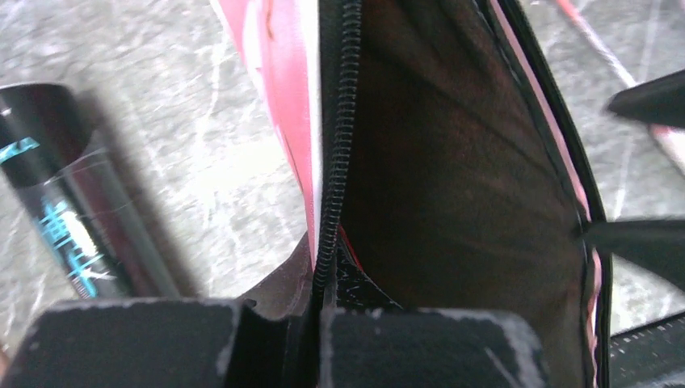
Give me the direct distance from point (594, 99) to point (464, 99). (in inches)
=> The 3D distance between point (594, 99) and point (464, 99) comes to 5.7 inches.
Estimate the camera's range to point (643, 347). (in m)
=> Along the camera's viewing axis, point (643, 347) is 0.387 metres out.
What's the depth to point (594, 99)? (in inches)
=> The camera sees point (594, 99) at a depth of 13.6 inches.
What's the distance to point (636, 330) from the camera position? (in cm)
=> From the viewpoint of this photo, point (636, 330) is 38.5 centimetres away.
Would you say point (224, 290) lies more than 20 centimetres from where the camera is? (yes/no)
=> yes
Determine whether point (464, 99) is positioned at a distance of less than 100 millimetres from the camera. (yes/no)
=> no
